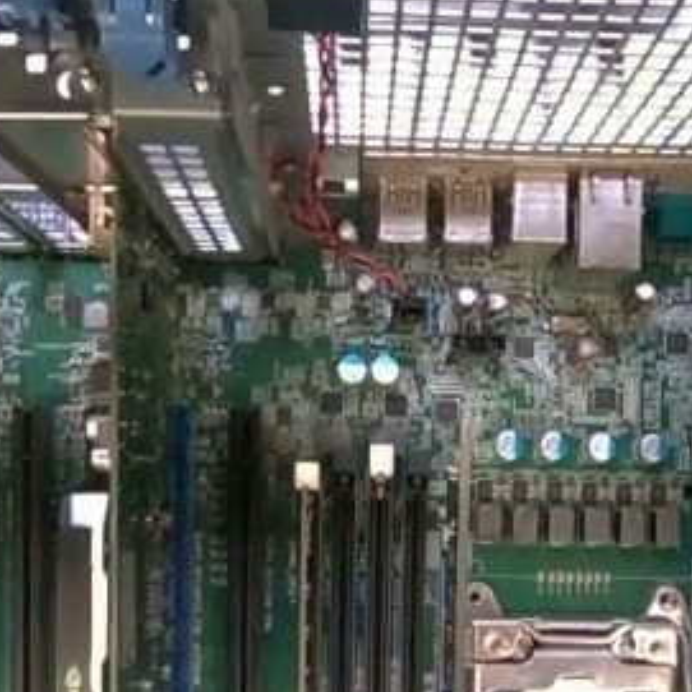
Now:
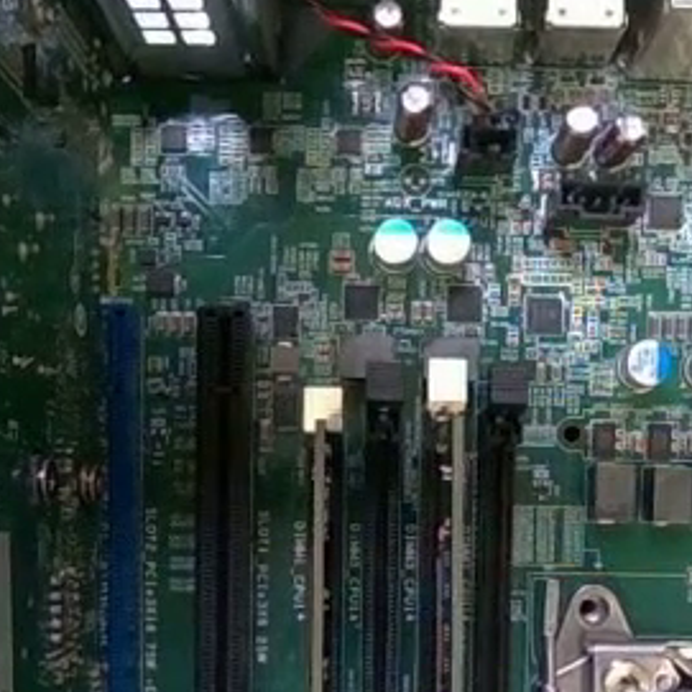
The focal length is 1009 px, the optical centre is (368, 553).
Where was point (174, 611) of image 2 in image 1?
[213, 598]
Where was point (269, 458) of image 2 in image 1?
[273, 501]
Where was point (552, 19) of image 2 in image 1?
[447, 237]
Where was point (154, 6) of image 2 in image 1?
[202, 228]
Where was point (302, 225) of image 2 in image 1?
[295, 355]
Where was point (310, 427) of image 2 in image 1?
[299, 486]
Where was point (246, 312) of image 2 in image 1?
[259, 412]
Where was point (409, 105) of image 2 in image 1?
[361, 286]
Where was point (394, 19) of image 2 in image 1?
[351, 233]
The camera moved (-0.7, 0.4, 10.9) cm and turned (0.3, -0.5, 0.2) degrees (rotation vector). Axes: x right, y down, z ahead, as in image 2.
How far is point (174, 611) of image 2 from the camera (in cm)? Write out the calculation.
Same point in image 1: (213, 598)
Lens distortion: small
Without the rotation = (213, 598) rotated by (-0.3, 0.5, -0.2) degrees = (222, 604)
Shift in x = 222 - 174 = 48 px
Pixels from centre = 222 - 368 = -146 px
Depth = (focal length × move right - pixels from centre × move ahead) / shift = (1009 × (-0.7) - (-146) × 10.9) / 48 = (-706.3 - (-1591.4)) / 48 = 885.1 / 48 = 18.4 cm
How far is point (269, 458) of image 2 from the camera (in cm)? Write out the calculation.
Same point in image 1: (273, 501)
Lens distortion: small
Without the rotation = (273, 501) rotated by (-0.3, 0.5, -0.2) degrees = (282, 507)
Shift in y = 507 - 458 = 49 px
Pixels from centre = 507 - 553 = -46 px
Depth = (focal length × move down - pixels from centre × move ahead) / shift = (1009 × 0.4 - (-46) × 10.9) / 49 = (403.6 - (-501.4)) / 49 = 905 / 49 = 18.5 cm
